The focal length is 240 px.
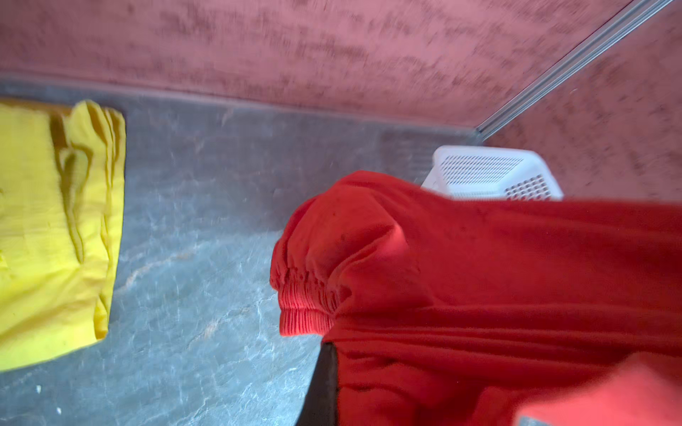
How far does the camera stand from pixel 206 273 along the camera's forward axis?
33.4cm

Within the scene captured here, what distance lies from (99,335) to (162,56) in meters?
0.366

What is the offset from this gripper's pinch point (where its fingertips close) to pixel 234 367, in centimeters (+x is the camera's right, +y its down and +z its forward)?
(-13.3, 13.7, 21.5)

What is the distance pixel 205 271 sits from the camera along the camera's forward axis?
0.334m

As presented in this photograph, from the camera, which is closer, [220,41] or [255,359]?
[255,359]

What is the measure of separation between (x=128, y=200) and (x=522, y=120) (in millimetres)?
891

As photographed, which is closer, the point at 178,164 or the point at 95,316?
the point at 95,316

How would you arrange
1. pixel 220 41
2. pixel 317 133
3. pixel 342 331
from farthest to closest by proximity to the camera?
pixel 317 133, pixel 220 41, pixel 342 331

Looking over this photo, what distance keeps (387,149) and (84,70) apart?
53.7 centimetres

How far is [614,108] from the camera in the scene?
0.504m

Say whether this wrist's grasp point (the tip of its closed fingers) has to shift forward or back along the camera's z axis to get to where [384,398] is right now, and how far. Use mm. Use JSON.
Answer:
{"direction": "back", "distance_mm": 24}

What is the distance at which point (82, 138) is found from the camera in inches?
12.24

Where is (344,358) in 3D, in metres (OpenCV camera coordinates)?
(0.002, 0.046, 0.080)

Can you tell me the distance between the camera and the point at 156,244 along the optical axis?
0.324m

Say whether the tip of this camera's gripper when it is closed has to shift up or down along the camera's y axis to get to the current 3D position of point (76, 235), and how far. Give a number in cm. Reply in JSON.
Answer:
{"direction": "up", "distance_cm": 2.5}

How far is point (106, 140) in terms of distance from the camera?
0.331m

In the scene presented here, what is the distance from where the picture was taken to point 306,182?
441 millimetres

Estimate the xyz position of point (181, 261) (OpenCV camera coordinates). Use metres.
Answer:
(-0.215, 0.064, 0.327)

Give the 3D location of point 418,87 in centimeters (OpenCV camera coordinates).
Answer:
(17.9, -25.9, 53.4)

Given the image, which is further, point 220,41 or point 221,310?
point 220,41

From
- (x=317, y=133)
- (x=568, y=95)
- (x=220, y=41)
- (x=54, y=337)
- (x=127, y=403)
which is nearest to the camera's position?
(x=54, y=337)

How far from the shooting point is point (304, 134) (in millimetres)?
477

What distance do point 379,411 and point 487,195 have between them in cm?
66.8

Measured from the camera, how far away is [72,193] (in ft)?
0.962

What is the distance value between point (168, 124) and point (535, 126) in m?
0.838

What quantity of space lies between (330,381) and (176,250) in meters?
0.342

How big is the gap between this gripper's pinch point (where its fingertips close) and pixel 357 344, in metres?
0.014
